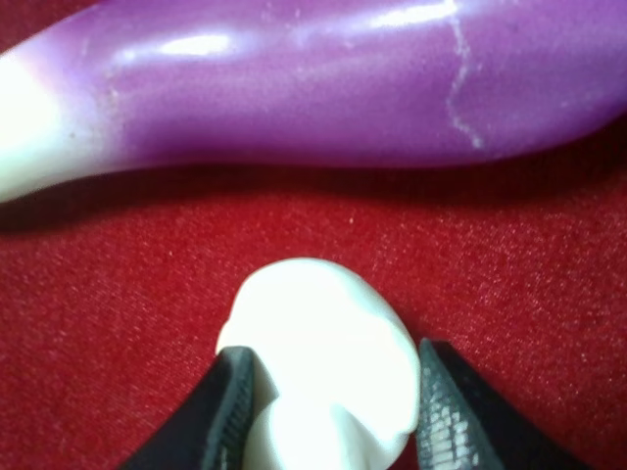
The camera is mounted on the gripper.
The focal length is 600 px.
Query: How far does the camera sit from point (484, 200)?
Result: 16 cm or so.
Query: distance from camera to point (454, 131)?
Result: About 12 cm.
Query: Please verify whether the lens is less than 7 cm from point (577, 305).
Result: no
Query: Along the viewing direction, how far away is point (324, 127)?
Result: Around 12 cm.
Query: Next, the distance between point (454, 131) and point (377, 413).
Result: Somewhere around 6 cm.
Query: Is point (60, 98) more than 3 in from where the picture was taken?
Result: yes
